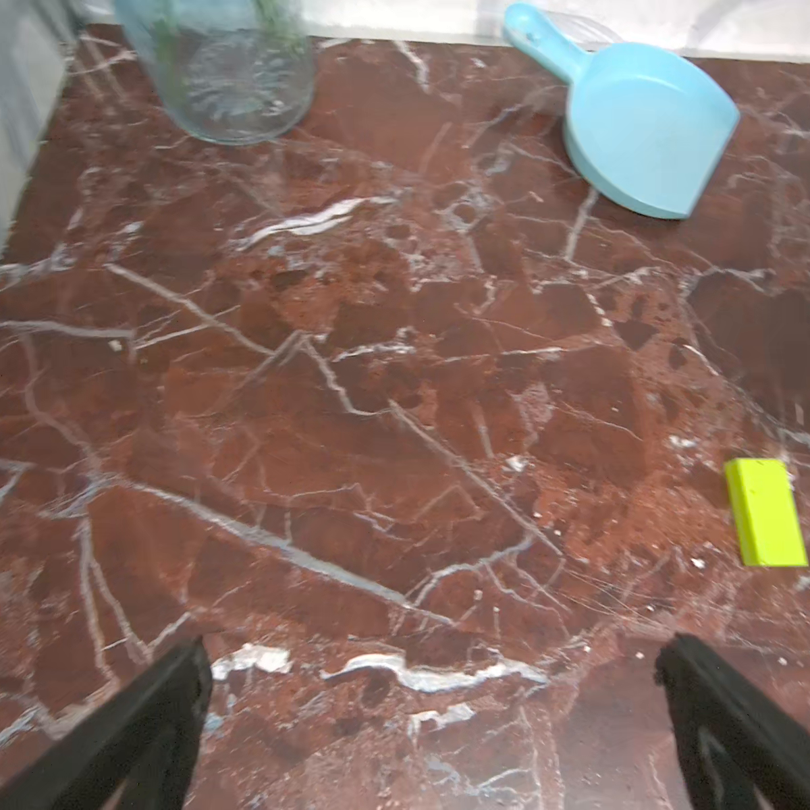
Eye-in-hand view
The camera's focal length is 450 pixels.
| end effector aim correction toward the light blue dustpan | Right by 0.185 m / up by 0.118 m. |
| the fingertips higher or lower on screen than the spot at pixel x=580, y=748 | Higher. |
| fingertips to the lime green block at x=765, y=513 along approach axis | 0.155 m. |
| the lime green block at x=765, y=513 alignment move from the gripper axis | Right by 0.200 m / down by 0.092 m. |
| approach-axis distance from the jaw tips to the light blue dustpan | 0.387 m. |
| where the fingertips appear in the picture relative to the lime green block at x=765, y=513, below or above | Below. |
